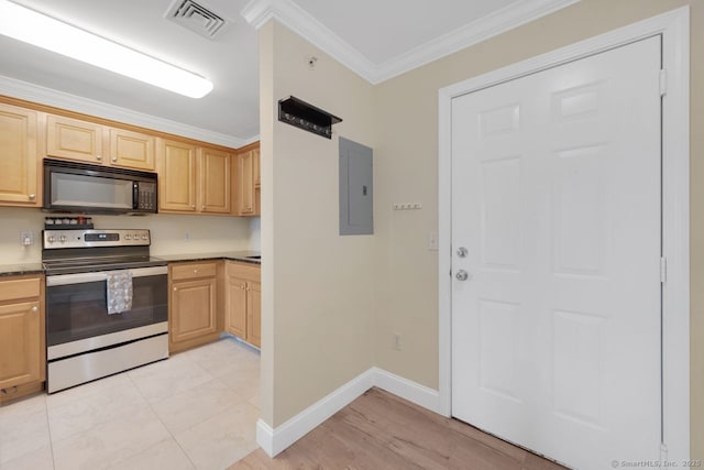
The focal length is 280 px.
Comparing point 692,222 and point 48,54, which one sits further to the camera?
point 48,54

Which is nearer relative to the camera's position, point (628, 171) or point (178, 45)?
point (628, 171)

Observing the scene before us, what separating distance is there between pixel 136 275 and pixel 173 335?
69 cm

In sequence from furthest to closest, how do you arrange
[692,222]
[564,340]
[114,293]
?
[114,293] > [564,340] > [692,222]

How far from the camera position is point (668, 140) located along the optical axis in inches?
48.5

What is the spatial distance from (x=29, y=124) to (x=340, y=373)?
312 cm

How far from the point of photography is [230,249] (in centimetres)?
389

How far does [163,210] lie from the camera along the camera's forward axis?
2.98 metres

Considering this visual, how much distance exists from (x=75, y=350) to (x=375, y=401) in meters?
2.35

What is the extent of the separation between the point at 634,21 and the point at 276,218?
195cm

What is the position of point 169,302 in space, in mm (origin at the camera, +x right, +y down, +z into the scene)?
(-1782, 657, 2764)

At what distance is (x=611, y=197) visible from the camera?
1.36 meters

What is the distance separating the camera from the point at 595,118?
4.55ft

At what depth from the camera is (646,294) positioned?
129 centimetres

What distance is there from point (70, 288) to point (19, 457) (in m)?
1.10

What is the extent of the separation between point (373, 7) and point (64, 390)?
341cm

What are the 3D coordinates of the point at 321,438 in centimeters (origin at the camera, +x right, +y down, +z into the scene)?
(-18, 120, 166)

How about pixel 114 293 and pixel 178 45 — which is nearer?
pixel 178 45

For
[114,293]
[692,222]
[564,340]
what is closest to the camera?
[692,222]

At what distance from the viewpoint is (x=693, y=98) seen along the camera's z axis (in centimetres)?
119

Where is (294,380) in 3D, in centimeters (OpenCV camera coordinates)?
(-34, 85, 166)

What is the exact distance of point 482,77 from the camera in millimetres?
1705

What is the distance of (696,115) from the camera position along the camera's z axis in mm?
1186
